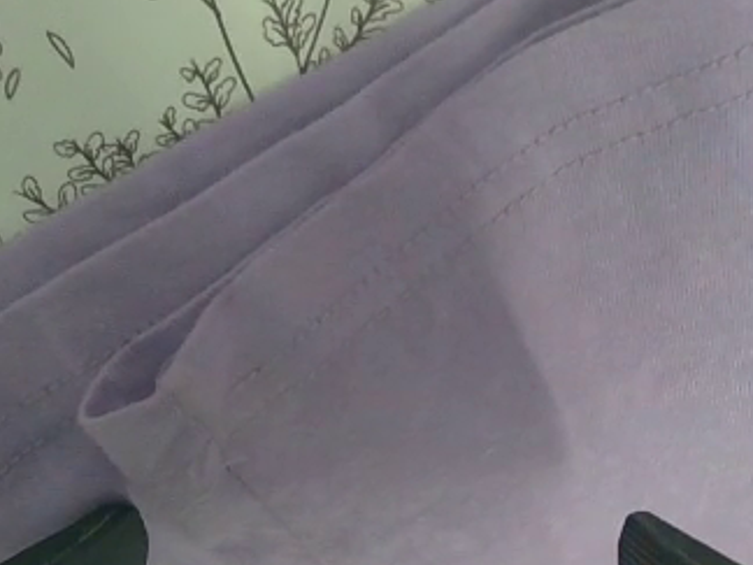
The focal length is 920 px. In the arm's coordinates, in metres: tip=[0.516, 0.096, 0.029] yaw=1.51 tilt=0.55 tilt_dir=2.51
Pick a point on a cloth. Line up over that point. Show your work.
Cloth: pixel (521, 280)
Spot straight below the gripper: (355, 498)
Offset right in the image ≈ 0.029 m
Offset up in the image ≈ 0.037 m
Image right, in the arm's axes = (cos(yaw), sin(yaw)) = (cos(1.51), sin(1.51)) = (0.061, 0.998)
Image up, in the arm's axes = (-sin(yaw), cos(yaw)) = (-0.998, 0.061)
Move = offset right · image right + offset up · image up = 0.029 · (0.061, 0.998) + 0.037 · (-0.998, 0.061) = (-0.035, 0.031) m
Target = tip + move = (0.516, 0.096) + (-0.035, 0.031) = (0.481, 0.127) m
Length of the move = √((-0.035)² + 0.031²) = 0.047 m
Already lined up (within 0.02 m)? 0.047 ≥ 0.02, so no
